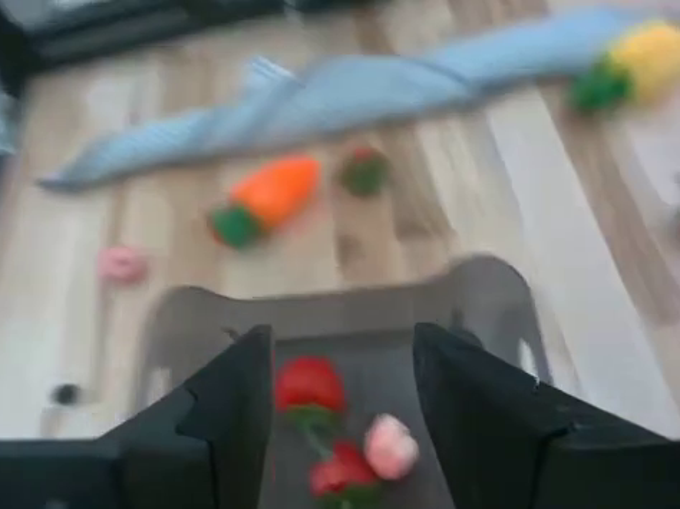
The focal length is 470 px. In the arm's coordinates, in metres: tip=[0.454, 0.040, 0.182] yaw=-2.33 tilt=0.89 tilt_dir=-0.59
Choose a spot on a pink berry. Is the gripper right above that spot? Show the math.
Pink berry: at (392, 449)
Going straight down, the gripper lands at: (379, 442)
Offset right in the picture: about 0.006 m
Offset up in the picture: about -0.004 m
Picture right, in the arm's axes = (cos(yaw), sin(yaw)) = (cos(-2.33), sin(-2.33)) = (-0.688, -0.725)
Picture up, in the arm's axes = (-sin(yaw), cos(yaw)) = (0.725, -0.688)
Move = offset right * picture right + offset up * picture up = 0.006 * (-0.688, -0.725) + (-0.004) * (0.725, -0.688) = (-0.007, -0.002) m
New position = tip + move = (0.454, 0.040) + (-0.007, -0.002) = (0.447, 0.038) m
Length of the move = sqrt((-0.007)^2 + (-0.002)^2) = 0.007 m
Lined up (within 0.02 m)? 0.007 < 0.02, so yes
